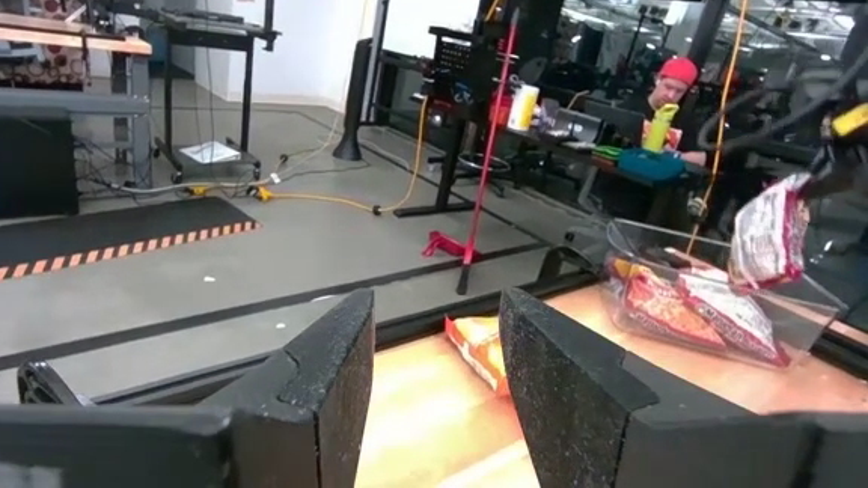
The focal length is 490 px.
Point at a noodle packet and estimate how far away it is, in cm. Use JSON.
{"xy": [766, 262], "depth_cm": 53.0}
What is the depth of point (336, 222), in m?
2.74
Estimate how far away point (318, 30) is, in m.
4.13
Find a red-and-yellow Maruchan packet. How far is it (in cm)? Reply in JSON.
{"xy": [470, 332], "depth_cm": 50.1}
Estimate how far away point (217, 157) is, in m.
2.97
